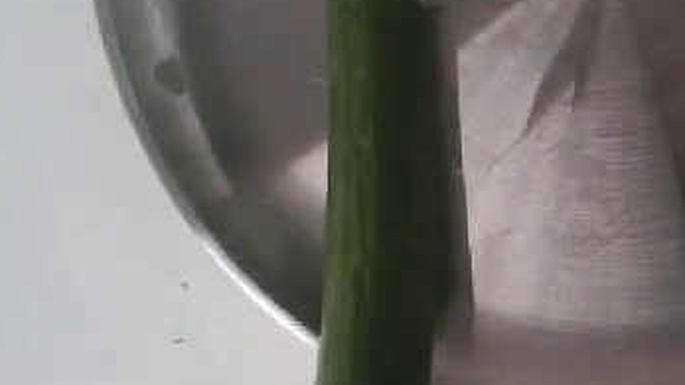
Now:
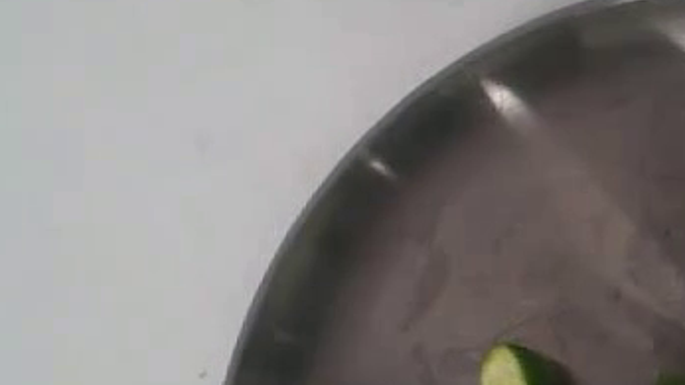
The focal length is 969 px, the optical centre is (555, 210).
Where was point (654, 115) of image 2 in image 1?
out of view
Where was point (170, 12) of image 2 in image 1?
out of view
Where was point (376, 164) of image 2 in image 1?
out of view
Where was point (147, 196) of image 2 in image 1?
out of view
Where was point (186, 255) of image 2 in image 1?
out of view
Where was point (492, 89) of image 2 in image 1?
out of view
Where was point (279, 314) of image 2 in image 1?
out of view
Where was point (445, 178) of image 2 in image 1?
out of view
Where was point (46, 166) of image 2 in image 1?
out of view
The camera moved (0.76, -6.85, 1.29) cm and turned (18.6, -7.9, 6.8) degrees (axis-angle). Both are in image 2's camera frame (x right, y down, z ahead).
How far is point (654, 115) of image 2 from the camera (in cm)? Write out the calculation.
Same point in image 1: out of view, so can't triangulate
Depth ≈ 26.7 cm
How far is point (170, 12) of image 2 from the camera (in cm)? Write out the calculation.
Same point in image 1: out of view, so can't triangulate
Depth ≈ 32.9 cm
